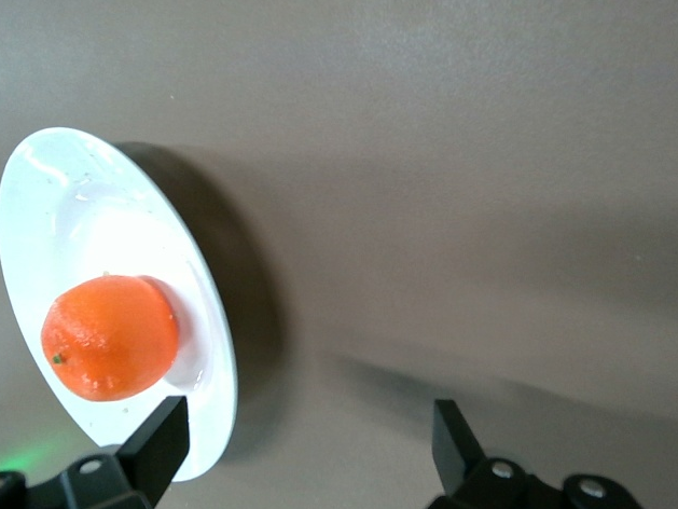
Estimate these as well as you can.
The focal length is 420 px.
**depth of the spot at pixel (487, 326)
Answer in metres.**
roughly 0.171 metres

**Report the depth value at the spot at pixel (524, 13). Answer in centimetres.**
roughly 13.6 centimetres

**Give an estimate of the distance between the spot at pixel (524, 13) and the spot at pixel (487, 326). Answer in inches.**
roughly 4.5 inches

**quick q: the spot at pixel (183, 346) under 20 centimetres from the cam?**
no

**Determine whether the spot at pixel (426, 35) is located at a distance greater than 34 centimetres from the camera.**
no

